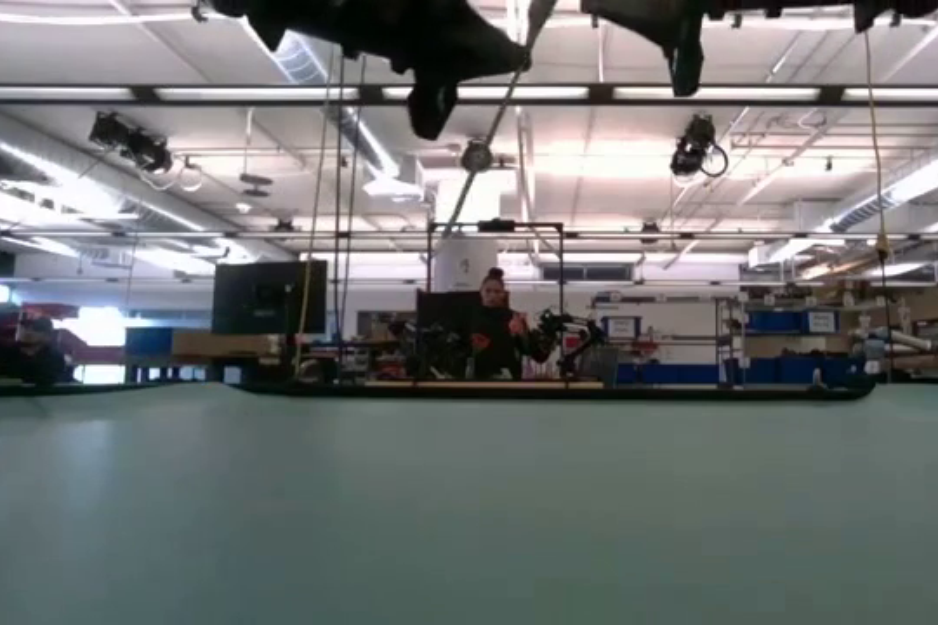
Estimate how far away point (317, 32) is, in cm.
44.4
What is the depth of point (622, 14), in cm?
43.2
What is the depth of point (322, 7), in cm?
42.7
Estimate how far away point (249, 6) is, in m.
0.43
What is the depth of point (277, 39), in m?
0.46
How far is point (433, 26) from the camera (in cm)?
40.5
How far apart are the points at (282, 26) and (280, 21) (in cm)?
1.2
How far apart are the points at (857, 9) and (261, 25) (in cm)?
44.6
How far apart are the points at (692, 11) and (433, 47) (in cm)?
19.7
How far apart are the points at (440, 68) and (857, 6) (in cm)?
31.1
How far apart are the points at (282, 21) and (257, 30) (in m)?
0.02
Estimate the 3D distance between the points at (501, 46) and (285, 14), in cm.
17.0
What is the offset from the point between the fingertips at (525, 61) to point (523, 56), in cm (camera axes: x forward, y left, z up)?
-0.5, 0.1, 0.2
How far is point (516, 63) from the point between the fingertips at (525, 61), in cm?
0.9
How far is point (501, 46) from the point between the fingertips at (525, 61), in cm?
2.2
